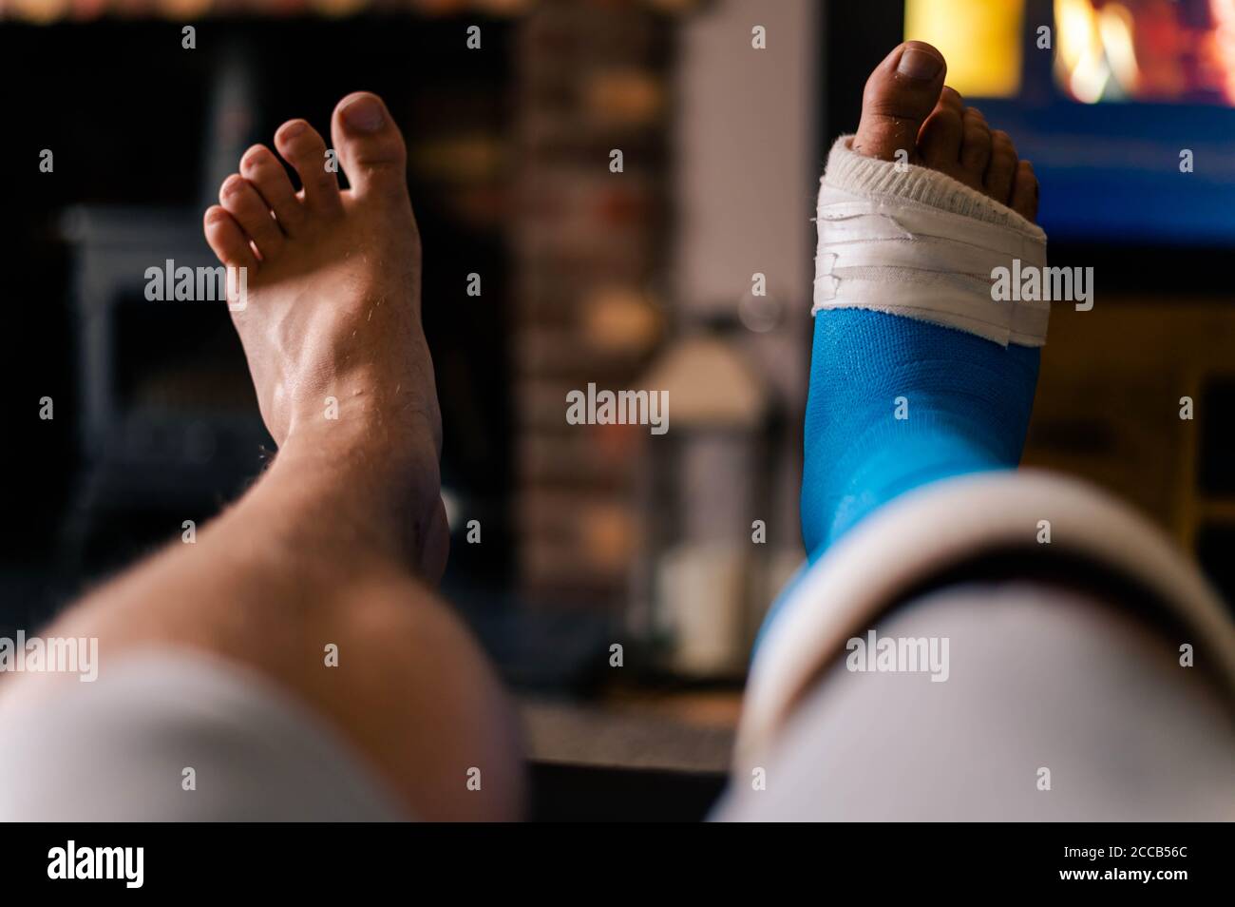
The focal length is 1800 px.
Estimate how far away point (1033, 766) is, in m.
0.545
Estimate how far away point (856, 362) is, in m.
0.851
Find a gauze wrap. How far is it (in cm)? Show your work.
Position in the image: (922, 250)
Opposite edges: (819, 201), (1049, 306)
Span in the image = √((1049 - 819)² + (306 - 201)²) = 253 px
Actual span ≈ 12.0 cm
Distance from the camera = focal length × actual span / span in the image = 1800 × 12.0 / 253 = 85.4 cm
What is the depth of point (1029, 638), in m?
0.564
